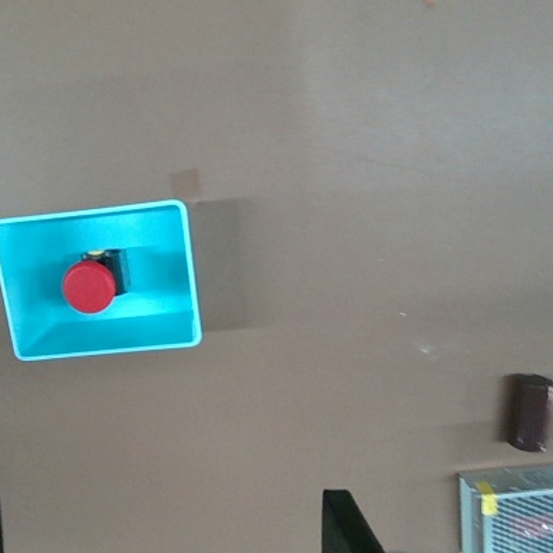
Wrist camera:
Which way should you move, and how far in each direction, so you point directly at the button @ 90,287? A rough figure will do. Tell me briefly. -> 7 cm to the left and 5 cm up.
